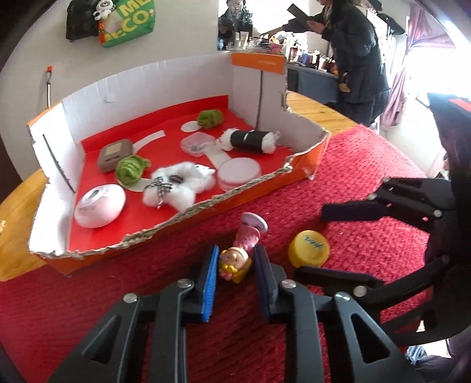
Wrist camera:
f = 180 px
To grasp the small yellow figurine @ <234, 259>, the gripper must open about 21 mm.
